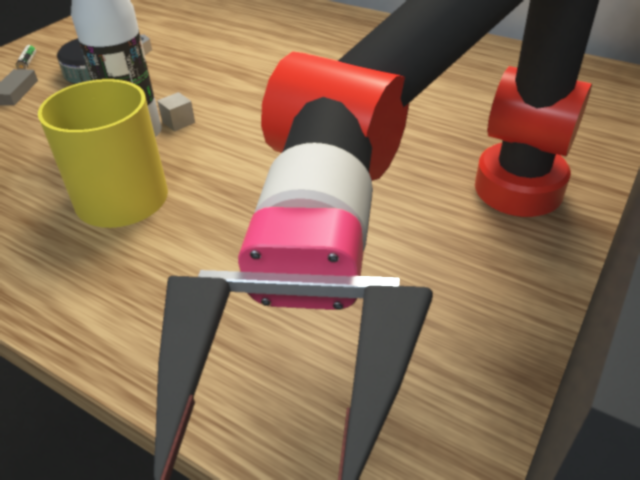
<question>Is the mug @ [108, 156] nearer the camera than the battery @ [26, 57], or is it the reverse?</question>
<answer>the mug</answer>
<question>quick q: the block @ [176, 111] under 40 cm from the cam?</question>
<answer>no</answer>
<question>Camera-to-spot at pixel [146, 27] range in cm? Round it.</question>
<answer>90 cm</answer>
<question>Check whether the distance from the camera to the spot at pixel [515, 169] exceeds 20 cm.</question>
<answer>yes</answer>
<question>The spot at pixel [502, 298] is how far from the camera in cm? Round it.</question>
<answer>48 cm</answer>
